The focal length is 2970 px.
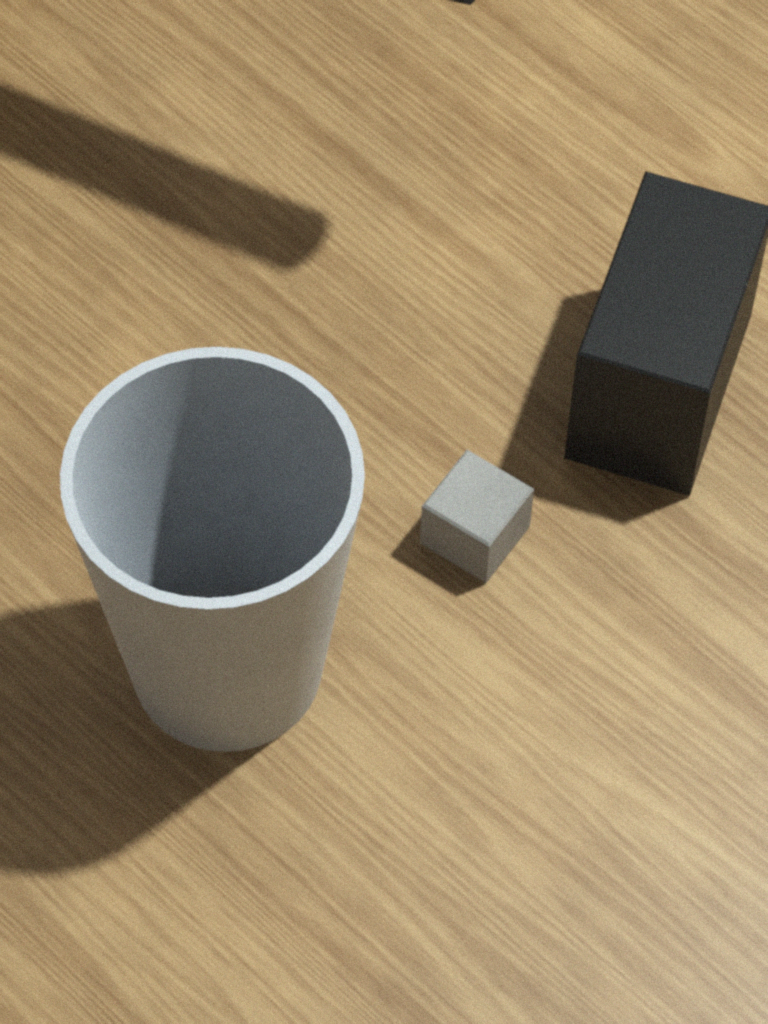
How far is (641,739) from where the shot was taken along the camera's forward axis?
810 mm

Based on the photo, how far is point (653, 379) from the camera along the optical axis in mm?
803

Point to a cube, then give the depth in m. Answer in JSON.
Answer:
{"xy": [476, 516], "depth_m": 0.818}

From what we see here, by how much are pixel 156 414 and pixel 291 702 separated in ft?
0.290

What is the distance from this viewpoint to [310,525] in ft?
2.573

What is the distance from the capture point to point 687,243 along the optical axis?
0.823m

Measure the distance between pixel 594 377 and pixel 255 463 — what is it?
0.100 meters

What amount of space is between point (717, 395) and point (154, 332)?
168 millimetres

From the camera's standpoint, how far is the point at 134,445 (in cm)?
76.2

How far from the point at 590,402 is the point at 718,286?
47 mm

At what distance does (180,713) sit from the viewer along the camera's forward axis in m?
0.785

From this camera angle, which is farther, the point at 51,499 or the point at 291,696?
the point at 51,499

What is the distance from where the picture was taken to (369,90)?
91.9 cm

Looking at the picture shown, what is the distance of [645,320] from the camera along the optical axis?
810mm

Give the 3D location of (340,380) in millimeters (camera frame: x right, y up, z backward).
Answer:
(-13, 38, -866)

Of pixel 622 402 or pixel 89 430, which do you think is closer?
pixel 89 430

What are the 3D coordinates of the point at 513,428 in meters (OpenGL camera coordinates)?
(0.037, 0.024, -0.859)

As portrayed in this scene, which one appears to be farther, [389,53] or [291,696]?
[389,53]

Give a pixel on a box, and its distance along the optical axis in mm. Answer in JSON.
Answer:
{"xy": [666, 332], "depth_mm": 808}
